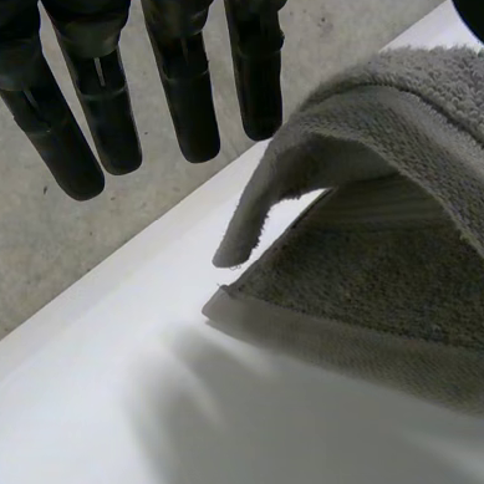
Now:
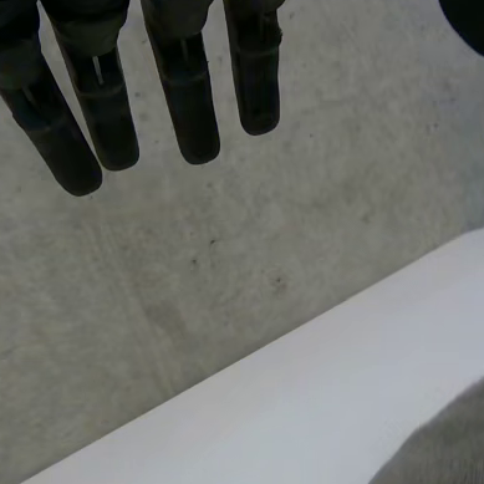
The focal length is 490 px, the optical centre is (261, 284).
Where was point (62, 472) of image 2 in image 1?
[148, 234]
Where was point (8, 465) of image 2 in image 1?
[95, 240]
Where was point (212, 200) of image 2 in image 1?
out of view
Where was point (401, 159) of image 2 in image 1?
out of view
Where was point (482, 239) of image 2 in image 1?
out of view
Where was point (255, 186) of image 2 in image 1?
out of view
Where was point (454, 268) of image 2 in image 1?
out of view
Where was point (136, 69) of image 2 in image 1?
out of view
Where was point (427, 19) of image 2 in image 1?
out of view
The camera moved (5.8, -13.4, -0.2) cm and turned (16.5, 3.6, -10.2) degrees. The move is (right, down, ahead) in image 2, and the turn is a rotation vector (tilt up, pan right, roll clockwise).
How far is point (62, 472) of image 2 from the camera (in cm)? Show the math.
Same point in image 1: (148, 234)
Lens distortion: small
With the camera's turn undone = (148, 234) rotated by (-16.5, -3.6, 10.2) degrees = (112, 353)
Shift in y = 353 - 472 = -119 px
Pixels from centre = 353 - 284 = 69 px
Depth = (focal length × move down - pixels from centre × move ahead) / shift = (490 × (-13.4) - 69 × (-0.2)) / (-119) = (-6566 - (-13.8)) / (-119) = -6552.2 / (-119) = 55.1 cm
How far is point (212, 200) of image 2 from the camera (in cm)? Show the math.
Same point in image 1: out of view, so can't triangulate
Depth ≈ 67.9 cm
